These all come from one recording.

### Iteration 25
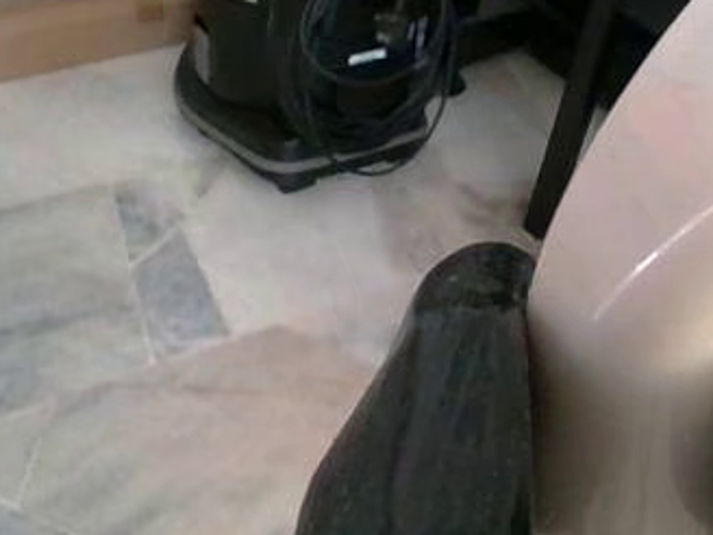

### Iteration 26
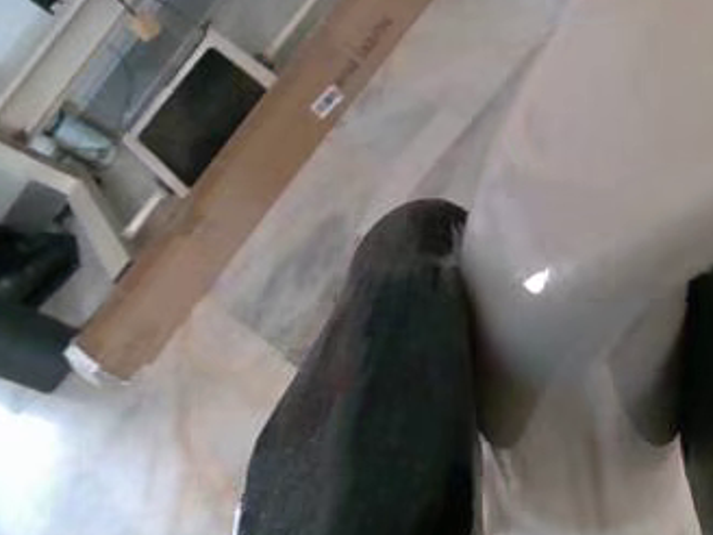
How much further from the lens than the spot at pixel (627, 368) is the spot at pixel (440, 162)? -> My estimate is 106.7 cm.
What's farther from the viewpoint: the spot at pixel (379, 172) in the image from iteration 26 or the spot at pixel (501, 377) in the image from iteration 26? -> The spot at pixel (379, 172) in the image from iteration 26 lies farther out.
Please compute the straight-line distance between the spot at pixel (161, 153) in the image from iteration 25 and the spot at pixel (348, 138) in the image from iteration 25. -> approx 26.9 cm
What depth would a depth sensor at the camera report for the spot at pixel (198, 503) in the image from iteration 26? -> Its depth is about 117.5 cm.
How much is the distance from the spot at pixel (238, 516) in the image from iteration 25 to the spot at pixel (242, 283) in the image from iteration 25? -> I'd say 29.9 cm.
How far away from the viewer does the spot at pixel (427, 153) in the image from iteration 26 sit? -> About 116.0 cm.
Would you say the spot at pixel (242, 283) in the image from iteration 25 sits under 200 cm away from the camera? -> yes
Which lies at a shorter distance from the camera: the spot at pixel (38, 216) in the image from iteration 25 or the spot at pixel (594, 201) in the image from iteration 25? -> Looks like the spot at pixel (594, 201) in the image from iteration 25.
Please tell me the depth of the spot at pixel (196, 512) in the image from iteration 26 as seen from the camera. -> I'd estimate 117.0 cm.
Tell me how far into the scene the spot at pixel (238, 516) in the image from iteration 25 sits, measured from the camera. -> Its depth is about 87.7 cm.
